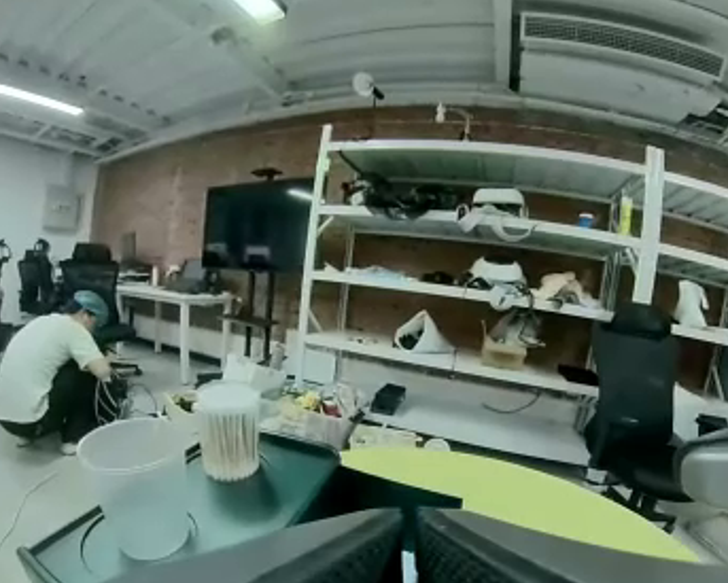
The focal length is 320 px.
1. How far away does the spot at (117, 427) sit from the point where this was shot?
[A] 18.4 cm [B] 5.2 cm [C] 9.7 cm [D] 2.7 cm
A
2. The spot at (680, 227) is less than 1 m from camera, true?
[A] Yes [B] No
B
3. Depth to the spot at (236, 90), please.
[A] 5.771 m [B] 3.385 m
B
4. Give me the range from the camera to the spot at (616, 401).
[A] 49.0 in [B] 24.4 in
A
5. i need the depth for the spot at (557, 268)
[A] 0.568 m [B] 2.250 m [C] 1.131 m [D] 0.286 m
B
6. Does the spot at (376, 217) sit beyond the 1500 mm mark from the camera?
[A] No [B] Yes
B
